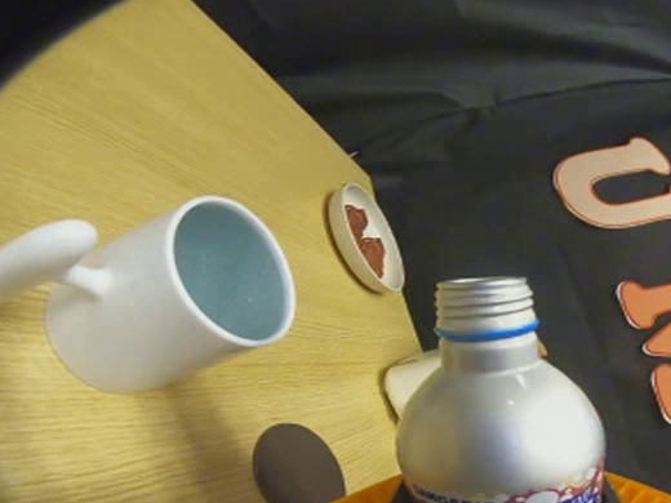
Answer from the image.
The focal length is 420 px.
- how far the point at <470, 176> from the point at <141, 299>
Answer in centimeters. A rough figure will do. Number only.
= 81
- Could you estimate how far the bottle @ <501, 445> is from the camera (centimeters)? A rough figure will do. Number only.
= 8
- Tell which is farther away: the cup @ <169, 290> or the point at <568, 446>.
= cup @ <169, 290>
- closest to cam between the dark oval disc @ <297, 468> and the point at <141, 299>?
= point at <141, 299>
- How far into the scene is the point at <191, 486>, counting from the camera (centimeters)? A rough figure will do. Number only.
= 17
